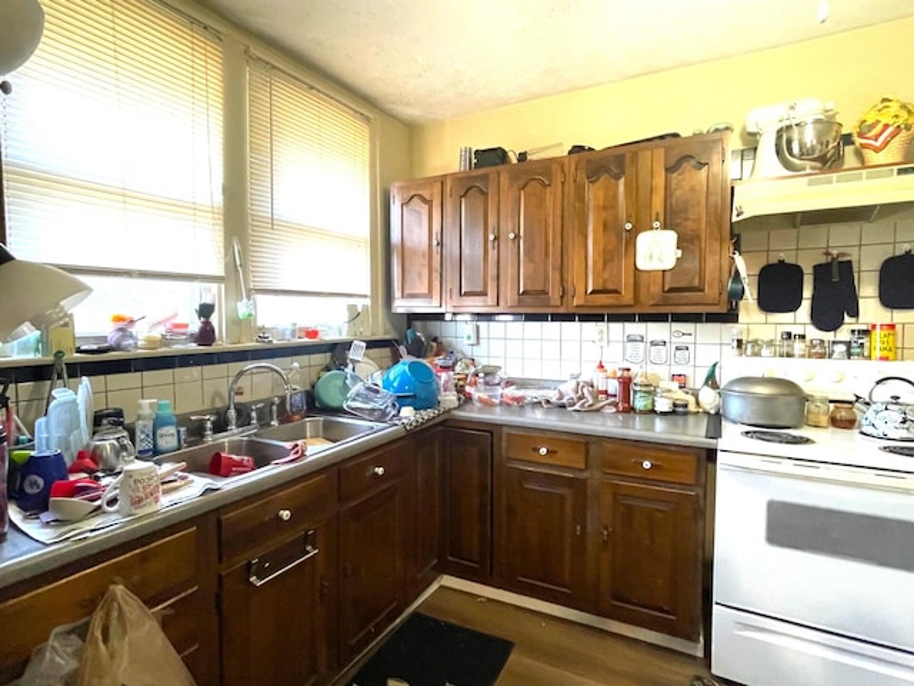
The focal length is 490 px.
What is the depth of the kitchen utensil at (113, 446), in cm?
143.9
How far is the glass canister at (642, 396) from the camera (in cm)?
227.6
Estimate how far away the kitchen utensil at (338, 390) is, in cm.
234.0
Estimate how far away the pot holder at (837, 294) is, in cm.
210.7
